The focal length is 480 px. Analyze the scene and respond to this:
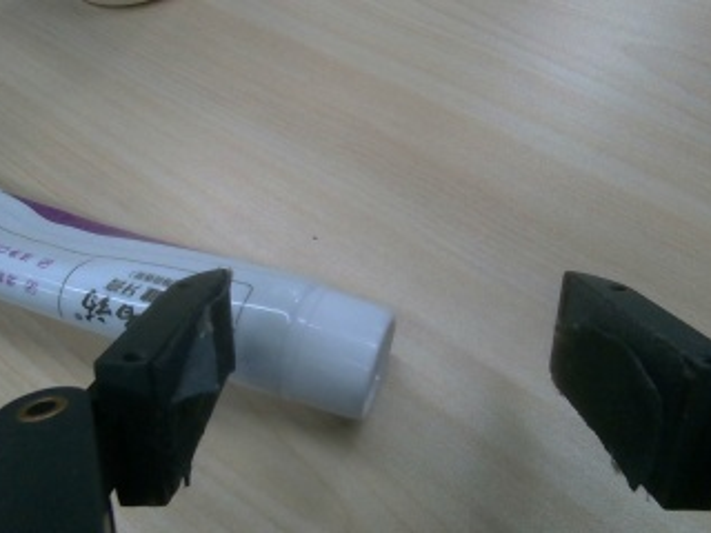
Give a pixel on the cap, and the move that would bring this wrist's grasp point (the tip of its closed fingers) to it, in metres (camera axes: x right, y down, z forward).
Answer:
(345, 352), offset (-0.009, 0.012, -0.005)

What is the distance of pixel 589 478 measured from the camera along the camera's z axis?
11.7cm

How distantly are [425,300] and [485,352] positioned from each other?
0.86 inches

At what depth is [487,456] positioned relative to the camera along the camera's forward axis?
12.0 cm

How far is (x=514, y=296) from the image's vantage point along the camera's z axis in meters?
0.139

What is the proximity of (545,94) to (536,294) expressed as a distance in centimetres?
8.1

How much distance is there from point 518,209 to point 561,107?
48 mm

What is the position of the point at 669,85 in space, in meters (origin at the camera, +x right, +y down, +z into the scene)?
(0.113, -0.065, 0.174)

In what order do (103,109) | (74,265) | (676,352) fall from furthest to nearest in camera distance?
(103,109) > (74,265) > (676,352)

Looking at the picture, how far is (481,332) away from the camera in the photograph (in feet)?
0.443

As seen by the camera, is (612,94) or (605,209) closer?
(605,209)

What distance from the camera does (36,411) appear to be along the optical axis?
6.1 cm

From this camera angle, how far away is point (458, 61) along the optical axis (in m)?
0.186

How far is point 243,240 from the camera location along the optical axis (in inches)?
6.01

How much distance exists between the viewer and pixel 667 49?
18.3 cm

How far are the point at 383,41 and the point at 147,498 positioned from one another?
0.595ft

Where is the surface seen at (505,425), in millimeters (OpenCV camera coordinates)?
(38, 40, 123)

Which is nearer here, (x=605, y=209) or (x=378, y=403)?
(x=378, y=403)
